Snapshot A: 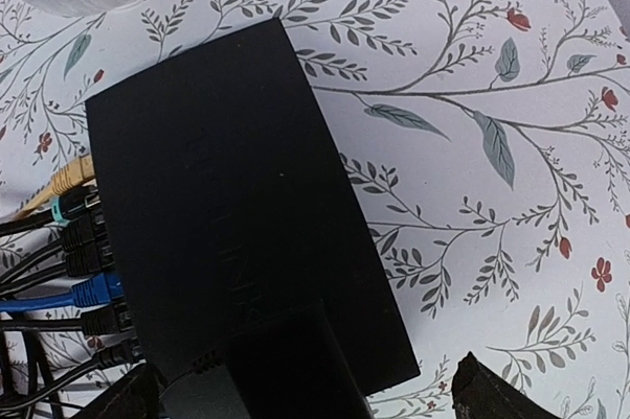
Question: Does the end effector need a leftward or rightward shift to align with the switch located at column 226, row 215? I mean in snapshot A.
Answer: Left

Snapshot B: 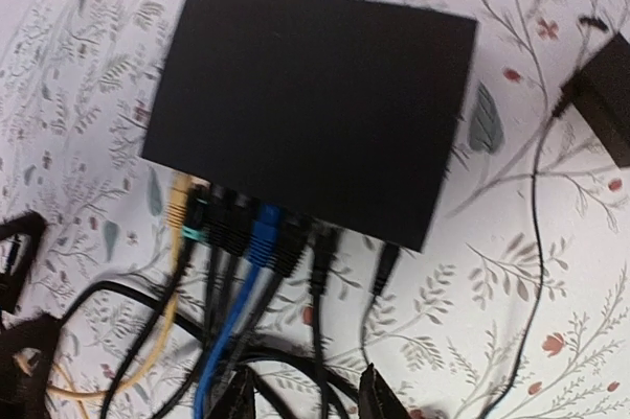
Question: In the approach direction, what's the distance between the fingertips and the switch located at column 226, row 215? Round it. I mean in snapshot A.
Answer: About 5 cm

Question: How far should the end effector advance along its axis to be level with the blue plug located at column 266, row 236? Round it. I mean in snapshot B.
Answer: About 8 cm

